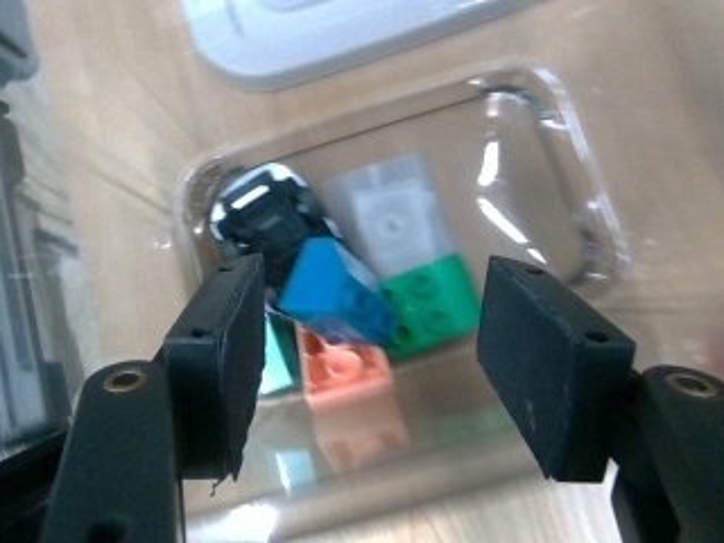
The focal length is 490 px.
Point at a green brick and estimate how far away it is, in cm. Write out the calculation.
Pixel: (428, 304)
Endpoints: (413, 270), (440, 340)
Apparent span = √((440 − 413)² + (340 − 270)²) = 75 px
True span ≈ 3.1 cm
Depth = focal length × true span ÷ apparent span = 490 × 3.1 ÷ 75 = 20.3 cm
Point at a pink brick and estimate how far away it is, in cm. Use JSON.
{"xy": [345, 378], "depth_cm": 18.2}
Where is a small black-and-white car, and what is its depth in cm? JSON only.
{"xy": [265, 211], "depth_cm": 18.9}
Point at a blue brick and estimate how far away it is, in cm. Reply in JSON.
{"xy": [333, 297], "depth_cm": 17.0}
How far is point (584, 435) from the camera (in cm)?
7.3
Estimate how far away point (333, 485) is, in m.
0.222
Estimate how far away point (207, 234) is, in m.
0.244
